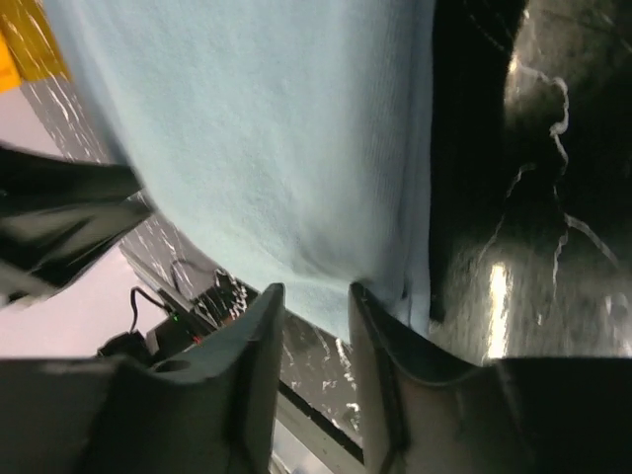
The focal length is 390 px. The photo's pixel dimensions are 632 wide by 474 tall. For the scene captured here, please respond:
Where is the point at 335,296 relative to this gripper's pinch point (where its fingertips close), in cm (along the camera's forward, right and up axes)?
(2.9, 0.9, -0.6)

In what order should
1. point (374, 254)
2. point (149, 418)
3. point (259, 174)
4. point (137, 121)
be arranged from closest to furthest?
point (149, 418) < point (374, 254) < point (259, 174) < point (137, 121)

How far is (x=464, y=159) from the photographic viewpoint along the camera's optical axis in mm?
107

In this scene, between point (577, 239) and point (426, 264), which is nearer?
point (577, 239)

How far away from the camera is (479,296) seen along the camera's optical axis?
0.133 metres

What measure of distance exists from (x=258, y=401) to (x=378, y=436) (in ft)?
0.086

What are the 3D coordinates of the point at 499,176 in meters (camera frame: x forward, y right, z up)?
(0.103, 0.048, 0.017)

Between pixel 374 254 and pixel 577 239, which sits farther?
pixel 374 254

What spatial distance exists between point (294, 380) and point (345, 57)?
0.337 m

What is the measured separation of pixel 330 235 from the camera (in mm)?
152

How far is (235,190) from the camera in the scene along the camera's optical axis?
18.8 centimetres

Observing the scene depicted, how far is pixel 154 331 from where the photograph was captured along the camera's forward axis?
61.1cm

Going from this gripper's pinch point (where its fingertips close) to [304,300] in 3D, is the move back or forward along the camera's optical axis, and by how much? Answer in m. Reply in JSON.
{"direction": "forward", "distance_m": 0.053}

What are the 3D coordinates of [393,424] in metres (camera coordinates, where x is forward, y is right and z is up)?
(0.054, 0.010, -0.026)

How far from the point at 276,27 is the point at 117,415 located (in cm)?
11.7

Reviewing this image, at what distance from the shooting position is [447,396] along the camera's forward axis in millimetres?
42

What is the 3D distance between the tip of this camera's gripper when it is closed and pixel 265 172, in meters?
0.055

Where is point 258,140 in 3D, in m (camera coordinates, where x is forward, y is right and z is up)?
(0.156, -0.025, 0.041)

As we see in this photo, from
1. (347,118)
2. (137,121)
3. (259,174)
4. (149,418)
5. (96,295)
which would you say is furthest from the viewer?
(96,295)

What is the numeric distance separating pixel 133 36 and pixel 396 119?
0.142 m

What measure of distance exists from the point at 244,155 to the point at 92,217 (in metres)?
0.117

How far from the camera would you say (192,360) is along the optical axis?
0.076m

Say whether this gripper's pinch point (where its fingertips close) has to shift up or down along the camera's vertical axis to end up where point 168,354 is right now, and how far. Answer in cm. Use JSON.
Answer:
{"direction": "down", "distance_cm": 15.9}

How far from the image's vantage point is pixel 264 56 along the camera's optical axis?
5.02 inches

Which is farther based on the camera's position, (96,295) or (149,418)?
(96,295)

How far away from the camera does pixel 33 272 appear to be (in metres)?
0.229
